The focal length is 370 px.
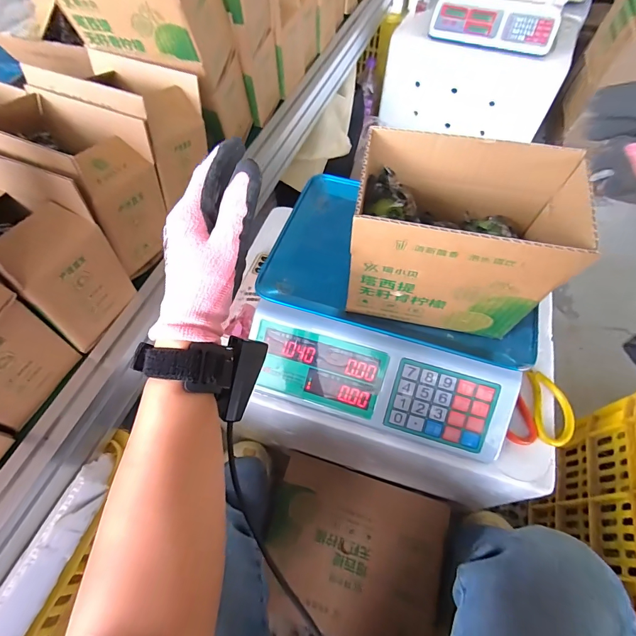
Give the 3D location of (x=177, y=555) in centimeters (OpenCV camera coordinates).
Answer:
(-8.4, 14.3, 22.0)

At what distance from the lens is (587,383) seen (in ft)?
2.692

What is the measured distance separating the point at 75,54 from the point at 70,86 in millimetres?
220

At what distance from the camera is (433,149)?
0.335 meters

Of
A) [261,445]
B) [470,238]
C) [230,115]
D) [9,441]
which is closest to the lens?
[470,238]

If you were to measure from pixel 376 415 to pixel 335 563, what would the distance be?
11.50 inches

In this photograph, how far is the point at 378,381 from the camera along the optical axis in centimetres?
44.8

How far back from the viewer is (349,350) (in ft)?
1.496

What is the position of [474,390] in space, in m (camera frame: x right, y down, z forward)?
(0.184, 0.085, 0.429)

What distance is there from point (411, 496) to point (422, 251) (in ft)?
1.565

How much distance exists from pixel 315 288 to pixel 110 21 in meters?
0.432

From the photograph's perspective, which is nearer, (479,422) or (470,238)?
(470,238)

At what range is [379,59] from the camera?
1.205 meters

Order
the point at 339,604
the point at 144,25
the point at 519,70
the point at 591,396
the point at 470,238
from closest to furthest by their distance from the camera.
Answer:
the point at 470,238 < the point at 144,25 < the point at 339,604 < the point at 591,396 < the point at 519,70

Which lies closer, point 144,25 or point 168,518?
point 168,518

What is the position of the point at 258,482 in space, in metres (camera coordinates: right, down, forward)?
(-0.086, 0.239, 0.530)

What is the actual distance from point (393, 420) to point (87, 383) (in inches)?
14.38

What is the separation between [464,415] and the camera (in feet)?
1.417

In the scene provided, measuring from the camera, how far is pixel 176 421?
9.55 inches

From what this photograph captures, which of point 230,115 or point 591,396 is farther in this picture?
point 591,396

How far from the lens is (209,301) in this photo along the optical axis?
0.258 metres

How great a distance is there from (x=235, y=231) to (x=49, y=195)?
0.896ft

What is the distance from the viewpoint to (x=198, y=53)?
0.480 m
